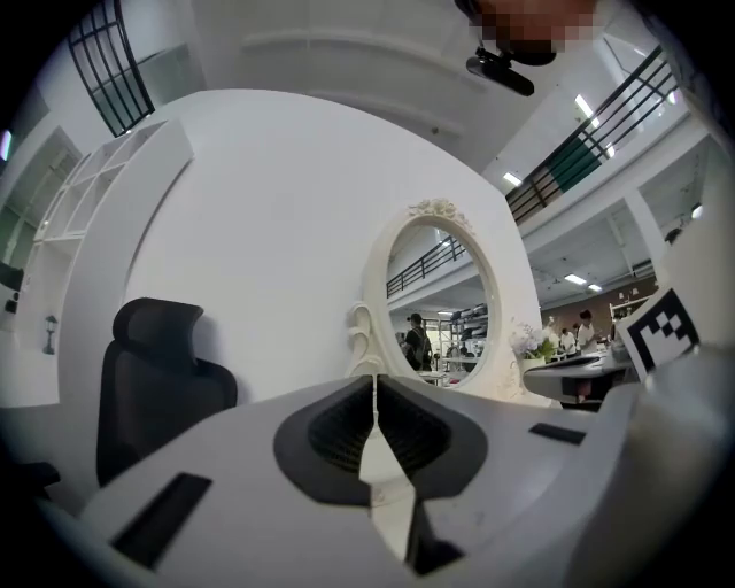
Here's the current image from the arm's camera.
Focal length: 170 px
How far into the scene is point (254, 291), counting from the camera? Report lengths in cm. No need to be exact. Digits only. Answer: 44
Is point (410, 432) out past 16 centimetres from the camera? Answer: no
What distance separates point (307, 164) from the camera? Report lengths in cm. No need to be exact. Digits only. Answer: 60
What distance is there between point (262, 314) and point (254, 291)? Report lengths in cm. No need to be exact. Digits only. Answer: 7
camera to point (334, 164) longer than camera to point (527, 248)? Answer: no
